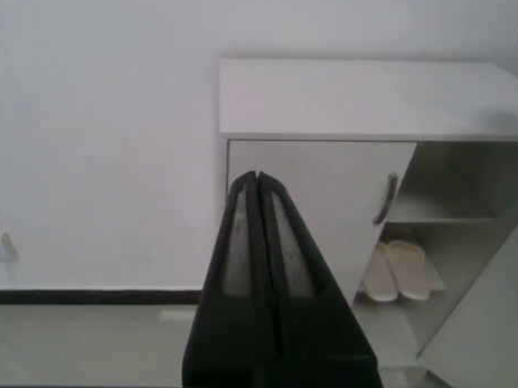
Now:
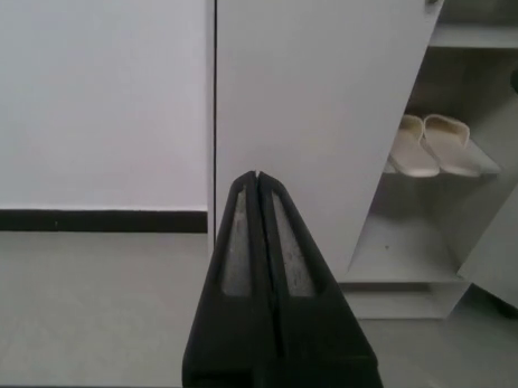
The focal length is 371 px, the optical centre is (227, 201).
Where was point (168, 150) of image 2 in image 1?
[183, 248]
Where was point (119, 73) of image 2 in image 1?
[144, 199]
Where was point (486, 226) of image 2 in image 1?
[436, 329]
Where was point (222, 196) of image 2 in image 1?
hidden
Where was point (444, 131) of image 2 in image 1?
[406, 251]
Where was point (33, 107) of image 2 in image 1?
[73, 222]
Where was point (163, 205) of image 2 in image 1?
[178, 285]
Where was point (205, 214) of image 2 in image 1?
hidden
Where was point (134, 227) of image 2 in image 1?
[153, 301]
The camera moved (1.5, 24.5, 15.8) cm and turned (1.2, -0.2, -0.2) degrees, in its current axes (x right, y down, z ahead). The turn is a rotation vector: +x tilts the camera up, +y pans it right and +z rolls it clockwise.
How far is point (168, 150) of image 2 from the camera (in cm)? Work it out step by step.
In image 1: (183, 248)
Lens distortion: small
Corrected for the turn = (183, 248) rotated by (-1.2, 0.2, 0.2) degrees = (184, 256)
Disparity in y = 256 - 150 = 106 px
Pixels from centre = 256 - 201 = 55 px
Depth = (focal length × move down - pixels from centre × move ahead) / disparity = (371 × 24.5 - 55 × 15.8) / 106 = (9089.5 - 869) / 106 = 8220.5 / 106 = 77.6 cm
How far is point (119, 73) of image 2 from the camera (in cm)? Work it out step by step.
In image 1: (144, 199)
Lens distortion: small
Corrected for the turn = (144, 199) rotated by (-1.2, 0.2, 0.2) degrees = (145, 206)
Disparity in y = 206 - 73 = 133 px
Pixels from centre = 206 - 201 = 5 px
Depth = (focal length × move down - pixels from centre × move ahead) / disparity = (371 × 24.5 - 5 × 15.8) / 133 = (9089.5 - 79) / 133 = 9010.5 / 133 = 67.7 cm
